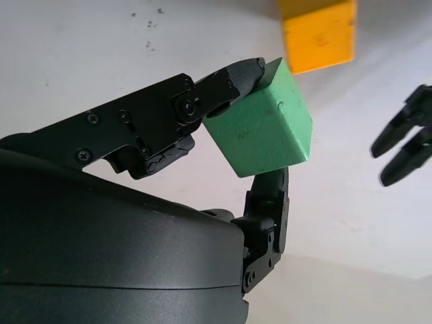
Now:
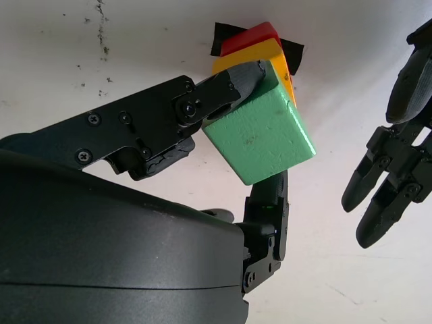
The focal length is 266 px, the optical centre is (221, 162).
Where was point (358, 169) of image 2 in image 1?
[391, 121]
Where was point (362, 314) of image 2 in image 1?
[357, 243]
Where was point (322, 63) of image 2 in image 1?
[377, 13]
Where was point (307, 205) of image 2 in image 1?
[331, 149]
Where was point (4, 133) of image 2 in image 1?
[54, 64]
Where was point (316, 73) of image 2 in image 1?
[369, 23]
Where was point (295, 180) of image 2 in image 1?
[325, 125]
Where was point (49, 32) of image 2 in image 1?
out of view
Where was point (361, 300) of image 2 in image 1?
[359, 233]
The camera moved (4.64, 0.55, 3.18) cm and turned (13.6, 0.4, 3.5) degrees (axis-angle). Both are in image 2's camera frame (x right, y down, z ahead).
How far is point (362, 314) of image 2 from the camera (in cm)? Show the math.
Match in image 1: (357, 243)
Lens distortion: small
Corrected for the turn = (357, 243) rotated by (-13.6, -0.4, -3.5) degrees = (376, 309)
Shift in x = 376 - 362 = 14 px
Pixels from centre = 376 - 221 = 155 px
Depth = (focal length * move right - pixels from centre * move ahead) / shift = (266 * 4.64 - 155 * 3.18) / 14 = (1234.24 - 492.9) / 14 = 741.34 / 14 = 53.0 cm
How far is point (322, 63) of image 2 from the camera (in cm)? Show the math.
Match in image 1: (377, 13)
Lens distortion: small
Corrected for the turn = (377, 13) rotated by (-13.6, -0.4, -3.5) degrees = (353, 80)
Shift in x = 353 - 322 = 31 px
Pixels from centre = 353 - 221 = 132 px
Depth = (focal length * move right - pixels from centre * move ahead) / shift = (266 * 4.64 - 132 * 3.18) / 31 = (1234.24 - 419.76) / 31 = 814.48 / 31 = 26.3 cm
